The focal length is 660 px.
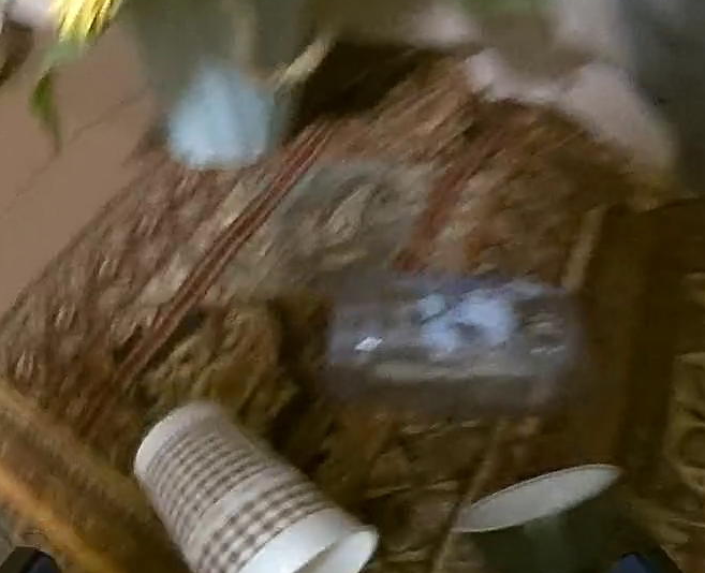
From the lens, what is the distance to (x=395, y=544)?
26.8 cm

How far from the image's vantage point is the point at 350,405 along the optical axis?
0.303 metres

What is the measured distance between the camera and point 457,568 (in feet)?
0.858

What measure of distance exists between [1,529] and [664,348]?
355mm

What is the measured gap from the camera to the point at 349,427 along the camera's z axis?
29.8 cm

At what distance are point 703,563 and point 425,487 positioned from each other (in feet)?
0.469

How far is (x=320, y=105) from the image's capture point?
0.422 m

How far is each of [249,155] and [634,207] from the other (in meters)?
0.239

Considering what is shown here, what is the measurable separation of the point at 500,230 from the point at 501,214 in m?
0.012

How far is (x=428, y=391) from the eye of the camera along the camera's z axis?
0.303 metres

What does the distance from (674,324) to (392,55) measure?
0.867 ft

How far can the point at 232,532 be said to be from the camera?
0.733 ft

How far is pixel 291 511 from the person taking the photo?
22.6cm

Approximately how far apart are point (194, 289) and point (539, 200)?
0.205m

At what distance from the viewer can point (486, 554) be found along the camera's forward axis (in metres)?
0.263

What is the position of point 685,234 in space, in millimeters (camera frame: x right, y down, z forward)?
(207, -36, 373)

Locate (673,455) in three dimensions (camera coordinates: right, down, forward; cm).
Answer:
(16.1, 8.1, 29.3)

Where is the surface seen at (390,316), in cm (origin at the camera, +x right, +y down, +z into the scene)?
(1.8, 1.4, 31.6)
